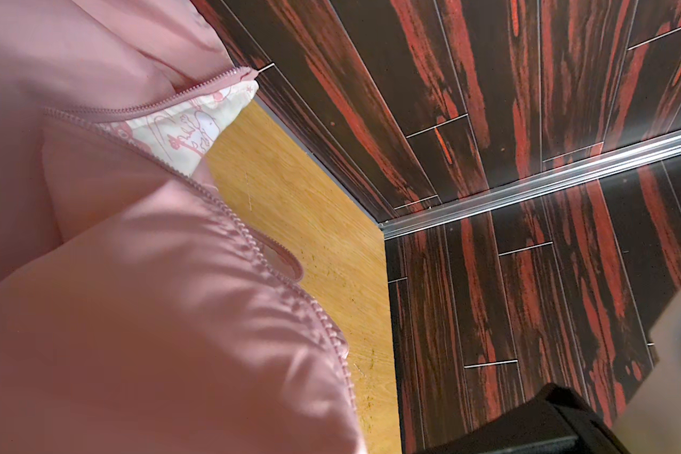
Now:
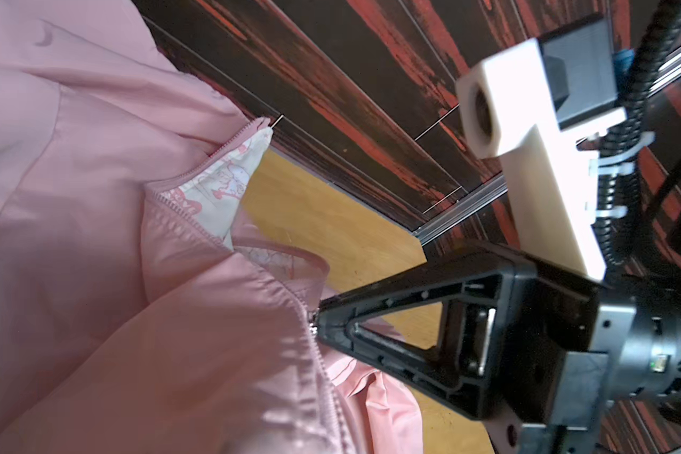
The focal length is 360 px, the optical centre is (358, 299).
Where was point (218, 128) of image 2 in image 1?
[194, 61]
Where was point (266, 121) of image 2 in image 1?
[253, 72]
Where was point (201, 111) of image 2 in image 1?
[177, 35]
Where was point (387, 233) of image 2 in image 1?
[354, 221]
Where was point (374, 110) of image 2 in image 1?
[373, 93]
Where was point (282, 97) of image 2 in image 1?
[278, 44]
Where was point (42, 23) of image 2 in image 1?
out of view
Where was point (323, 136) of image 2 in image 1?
[313, 101]
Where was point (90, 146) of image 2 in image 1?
[16, 41]
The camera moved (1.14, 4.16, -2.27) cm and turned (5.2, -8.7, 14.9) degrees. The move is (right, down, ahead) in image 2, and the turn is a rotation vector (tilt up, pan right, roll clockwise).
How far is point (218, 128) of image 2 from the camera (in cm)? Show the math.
Same point in image 1: (194, 61)
Lens distortion: small, but non-square pixels can throw off triangulation
Depth ≈ 40.9 cm
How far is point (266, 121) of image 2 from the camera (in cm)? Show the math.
Same point in image 1: (253, 72)
Lens distortion: small, but non-square pixels can throw off triangulation
Depth ≈ 40.2 cm
